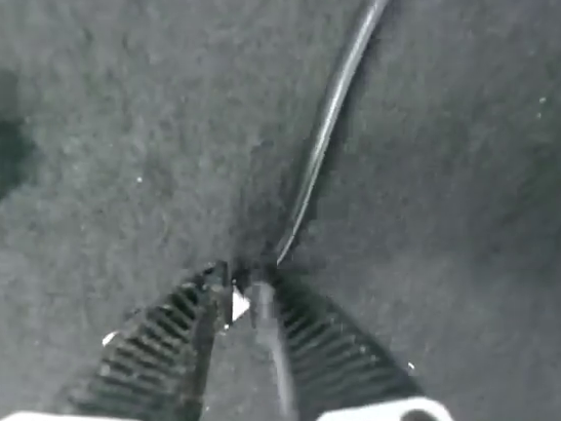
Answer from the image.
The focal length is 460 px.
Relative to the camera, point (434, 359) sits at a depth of 0.139 m.
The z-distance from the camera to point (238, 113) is 0.111 m.
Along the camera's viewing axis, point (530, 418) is 0.147 m out.
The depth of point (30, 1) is 0.102 m.
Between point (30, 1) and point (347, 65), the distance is 0.071 m.
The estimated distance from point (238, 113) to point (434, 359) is 0.091 m.
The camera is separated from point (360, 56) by 0.105 m.
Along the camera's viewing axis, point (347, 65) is 0.106 m out.
